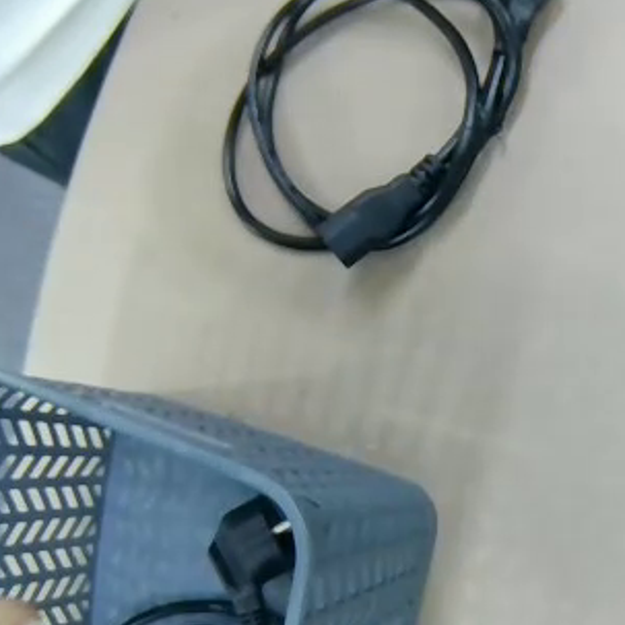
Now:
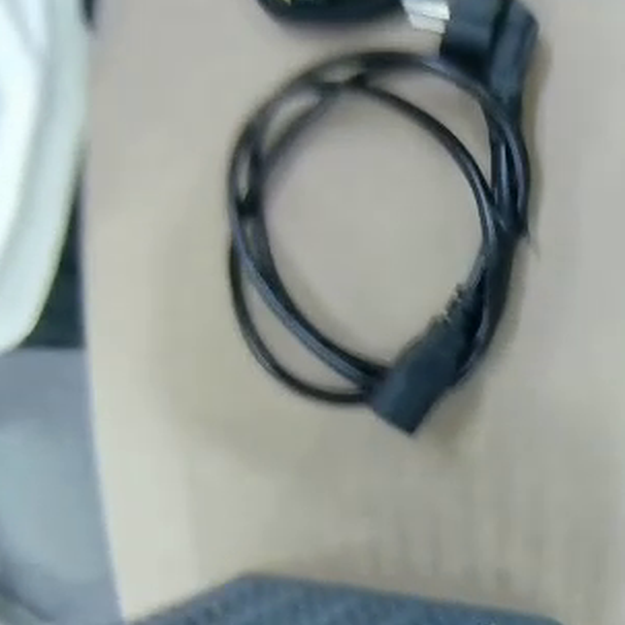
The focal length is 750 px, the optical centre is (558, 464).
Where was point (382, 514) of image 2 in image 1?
[291, 355]
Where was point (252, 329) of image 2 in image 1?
[232, 165]
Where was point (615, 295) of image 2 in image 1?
[559, 201]
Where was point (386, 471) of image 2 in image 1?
[308, 315]
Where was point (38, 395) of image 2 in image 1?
out of view
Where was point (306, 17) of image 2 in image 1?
out of view
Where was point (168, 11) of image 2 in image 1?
out of view
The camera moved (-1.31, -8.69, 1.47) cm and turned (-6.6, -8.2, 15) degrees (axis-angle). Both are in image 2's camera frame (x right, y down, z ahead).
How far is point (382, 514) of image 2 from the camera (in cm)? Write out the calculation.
Same point in image 1: (291, 355)
Lens distortion: too large to triangulate
Depth by eye ≈ 34.1 cm
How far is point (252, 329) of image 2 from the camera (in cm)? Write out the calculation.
Same point in image 1: (232, 165)
Lens distortion: too large to triangulate
Depth by eye ≈ 33.9 cm
